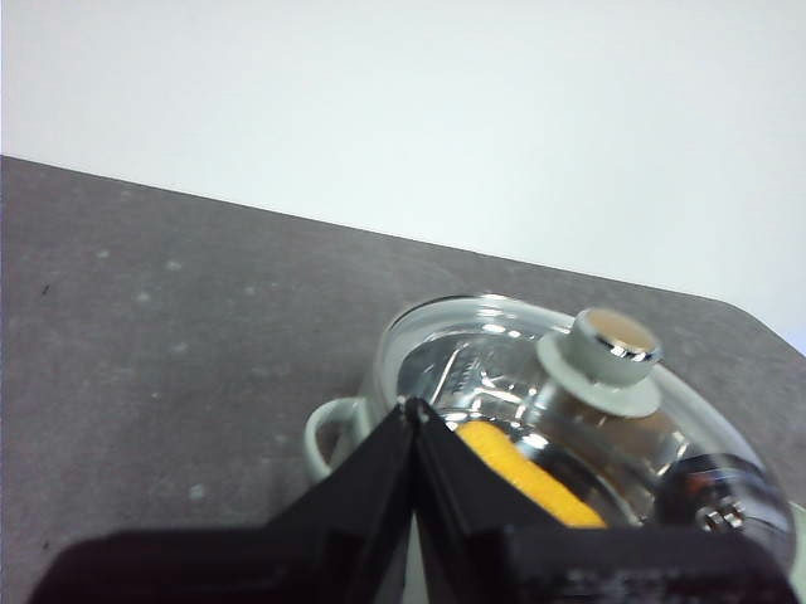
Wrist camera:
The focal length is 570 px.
Teleop check — nudging the hand 8 cm forward, would it still be short of the knob at (x=613, y=347)? Reply YES or NO. -> YES
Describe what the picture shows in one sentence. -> A dark robot gripper is in front of a pale pot with a shiny, knobbed lid and a yellow object, on a dark grey surface against a white background.
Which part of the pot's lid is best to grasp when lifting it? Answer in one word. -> Knob
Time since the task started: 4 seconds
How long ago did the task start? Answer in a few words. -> 4 seconds ago
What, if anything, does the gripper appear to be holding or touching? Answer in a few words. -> Possibly the yellow object
Should you shift left or right to be lined up with the knob at (x=613, y=347)? -> right
